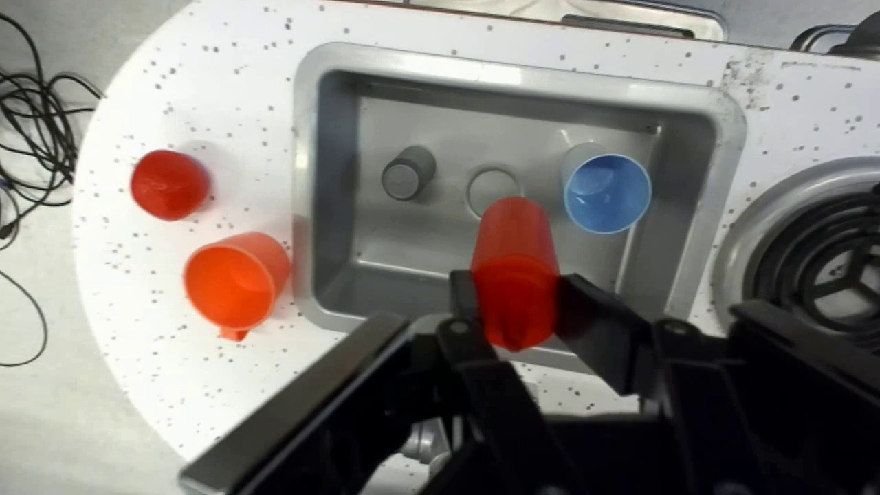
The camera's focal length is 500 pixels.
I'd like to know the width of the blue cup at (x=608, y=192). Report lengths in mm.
Approximately 49 millimetres.
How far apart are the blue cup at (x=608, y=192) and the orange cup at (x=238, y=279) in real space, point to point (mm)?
Approximately 244 millimetres.
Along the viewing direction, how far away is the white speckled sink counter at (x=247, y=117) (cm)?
Approximately 31.1 centimetres.
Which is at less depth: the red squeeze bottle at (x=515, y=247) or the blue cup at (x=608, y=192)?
The red squeeze bottle.
